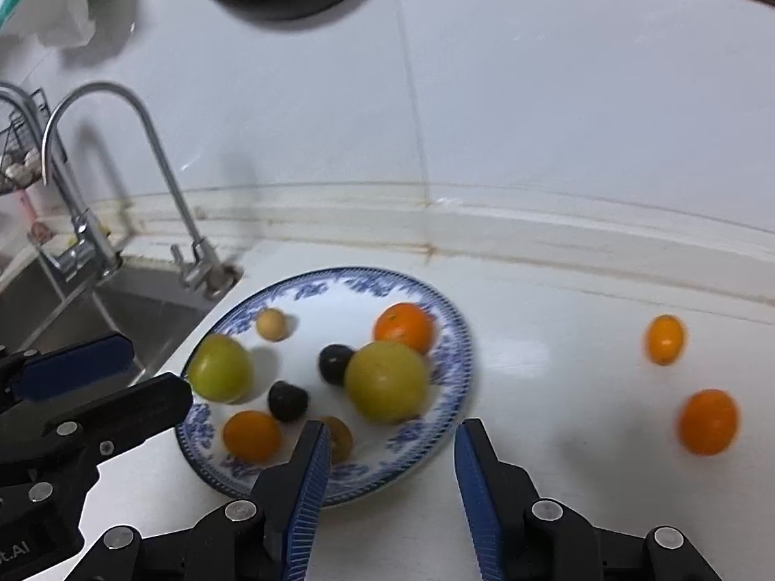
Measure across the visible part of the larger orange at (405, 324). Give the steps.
Real size ≈ 3.8 cm
Opposite edges: (379, 317), (433, 333)
Apparent size = √((433 - 379)² + (333 - 317)²) = 56 px
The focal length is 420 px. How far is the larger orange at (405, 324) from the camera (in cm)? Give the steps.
Distance from the camera = focal length × real size / apparent size = 420 × 3.8 / 56 = 28.5 cm
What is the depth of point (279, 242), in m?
0.463
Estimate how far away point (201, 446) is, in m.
0.251
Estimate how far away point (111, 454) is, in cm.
9.6
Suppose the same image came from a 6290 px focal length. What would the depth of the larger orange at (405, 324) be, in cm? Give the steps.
Distance from the camera = focal length × real size / apparent size = 6290 × 3.8 / 56 = 426.8 cm
